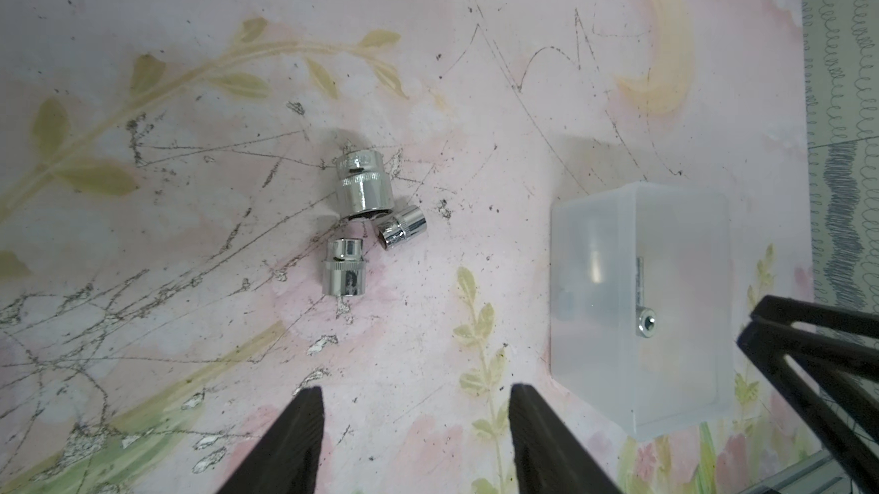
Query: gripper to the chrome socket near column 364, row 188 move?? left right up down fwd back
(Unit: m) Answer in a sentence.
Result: Getting the fingertips onto the chrome socket near column 364, row 188 requires moving 0.028 meters left, 0.019 meters up and 0.104 meters forward.
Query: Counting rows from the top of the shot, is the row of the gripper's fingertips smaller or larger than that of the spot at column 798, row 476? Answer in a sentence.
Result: The row number is smaller for the gripper's fingertips.
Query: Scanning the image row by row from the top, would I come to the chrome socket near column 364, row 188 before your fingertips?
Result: Yes.
